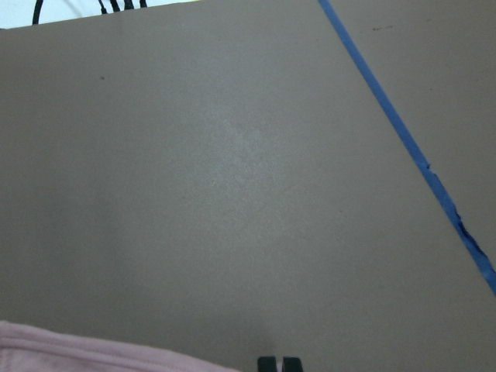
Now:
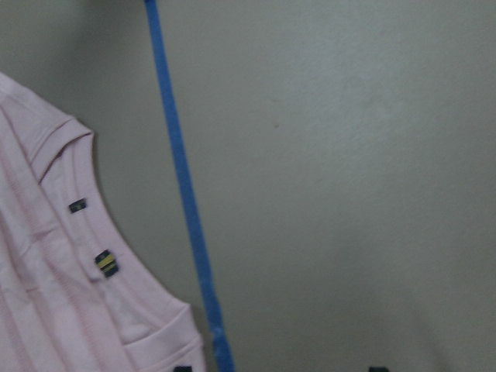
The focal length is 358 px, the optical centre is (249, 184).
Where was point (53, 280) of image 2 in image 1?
out of view
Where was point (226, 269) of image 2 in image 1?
out of view
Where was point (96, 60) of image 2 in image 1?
out of view
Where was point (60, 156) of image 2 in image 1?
out of view
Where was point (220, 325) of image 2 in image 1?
out of view
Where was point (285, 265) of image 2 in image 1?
out of view
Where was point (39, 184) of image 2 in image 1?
out of view
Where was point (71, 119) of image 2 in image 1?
out of view
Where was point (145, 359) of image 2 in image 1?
out of view
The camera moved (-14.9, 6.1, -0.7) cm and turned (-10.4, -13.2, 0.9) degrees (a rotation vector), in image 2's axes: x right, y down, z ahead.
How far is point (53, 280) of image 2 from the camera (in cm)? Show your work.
Same point in image 1: out of view, so can't triangulate
Estimated depth ≈ 24.7 cm
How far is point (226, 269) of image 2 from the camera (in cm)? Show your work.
Same point in image 1: out of view, so can't triangulate
Estimated depth ≈ 23.0 cm
